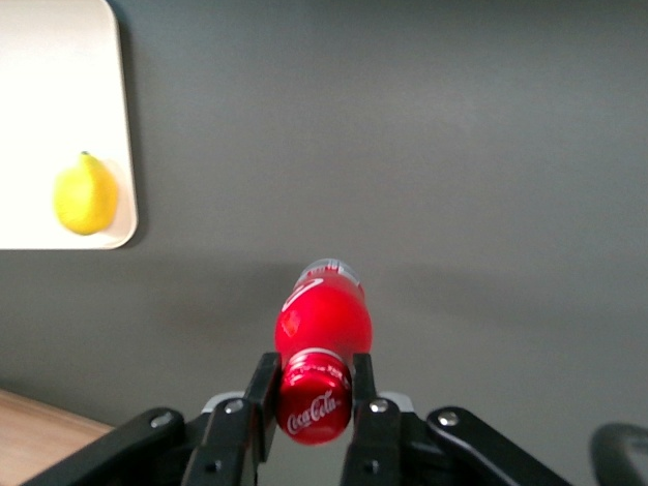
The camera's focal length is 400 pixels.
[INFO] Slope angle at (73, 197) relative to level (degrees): 6
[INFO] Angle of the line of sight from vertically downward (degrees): 12
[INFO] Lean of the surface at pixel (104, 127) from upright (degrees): 89
